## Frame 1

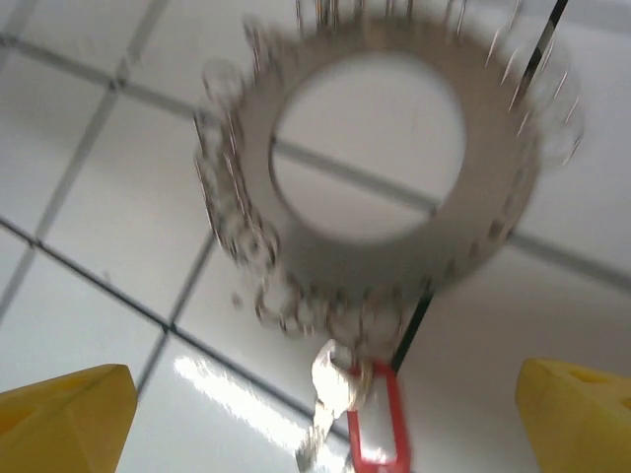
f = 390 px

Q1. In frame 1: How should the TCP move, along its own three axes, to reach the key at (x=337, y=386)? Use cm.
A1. right: 0.7 / down: 5.2 / forward: 4.7

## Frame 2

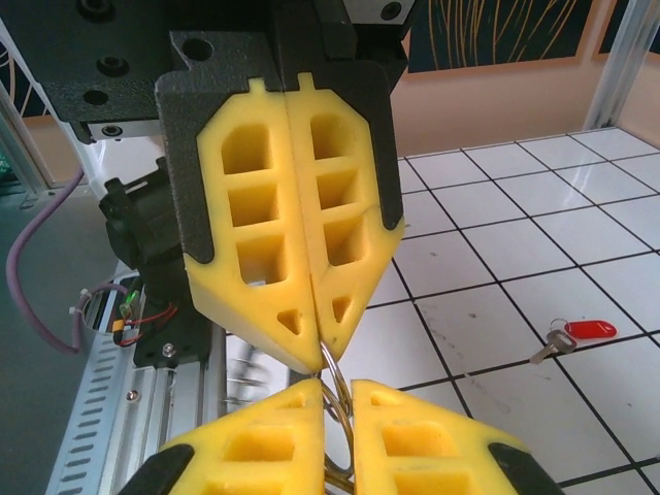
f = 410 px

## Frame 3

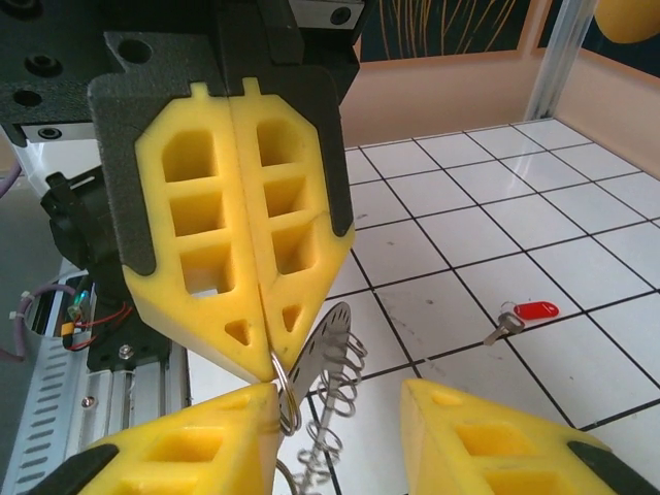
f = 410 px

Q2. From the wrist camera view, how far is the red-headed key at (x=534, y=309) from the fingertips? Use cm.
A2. 39.2

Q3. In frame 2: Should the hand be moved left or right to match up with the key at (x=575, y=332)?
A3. right

